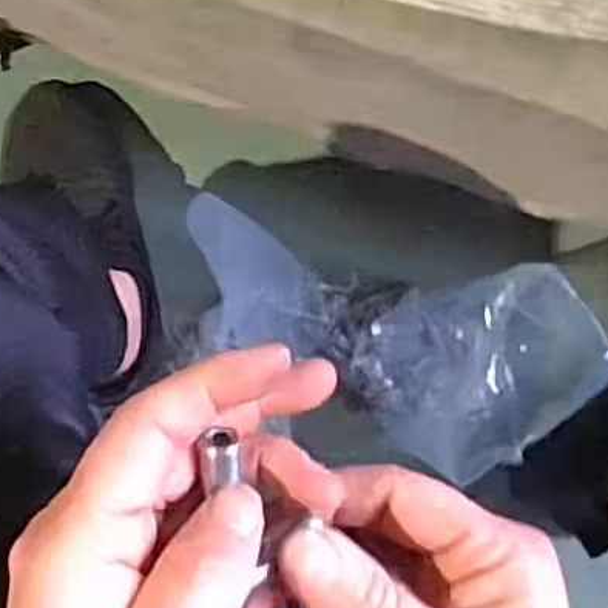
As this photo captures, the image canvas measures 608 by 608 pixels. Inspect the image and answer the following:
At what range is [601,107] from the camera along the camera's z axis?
394 mm

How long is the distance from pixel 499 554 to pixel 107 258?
13.41 inches

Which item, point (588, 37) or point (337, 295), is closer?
point (588, 37)

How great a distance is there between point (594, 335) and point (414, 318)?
5.33 inches

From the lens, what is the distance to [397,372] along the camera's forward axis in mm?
645

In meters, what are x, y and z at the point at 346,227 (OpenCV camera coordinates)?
(0.030, -0.057, 0.662)

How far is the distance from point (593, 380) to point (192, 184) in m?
0.31

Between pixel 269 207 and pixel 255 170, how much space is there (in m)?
0.03

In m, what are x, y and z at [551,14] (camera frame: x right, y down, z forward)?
(0.096, -0.113, 0.358)

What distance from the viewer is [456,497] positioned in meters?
0.25

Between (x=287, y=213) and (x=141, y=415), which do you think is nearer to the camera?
(x=141, y=415)

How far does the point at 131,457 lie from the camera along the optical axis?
205 millimetres

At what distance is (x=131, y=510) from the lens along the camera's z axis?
0.675 ft

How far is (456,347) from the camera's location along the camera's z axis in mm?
632

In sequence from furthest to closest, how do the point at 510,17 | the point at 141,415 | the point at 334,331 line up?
1. the point at 334,331
2. the point at 510,17
3. the point at 141,415

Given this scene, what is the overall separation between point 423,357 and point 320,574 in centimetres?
42.7

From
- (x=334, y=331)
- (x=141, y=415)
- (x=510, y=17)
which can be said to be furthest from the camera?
(x=334, y=331)

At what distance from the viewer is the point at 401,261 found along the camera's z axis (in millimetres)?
657

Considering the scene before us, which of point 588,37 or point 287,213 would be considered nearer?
point 588,37

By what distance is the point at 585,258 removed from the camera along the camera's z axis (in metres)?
0.68

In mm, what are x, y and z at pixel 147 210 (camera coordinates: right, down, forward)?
(-116, -69, 631)

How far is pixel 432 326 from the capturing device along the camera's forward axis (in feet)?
2.08

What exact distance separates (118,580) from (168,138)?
499 millimetres
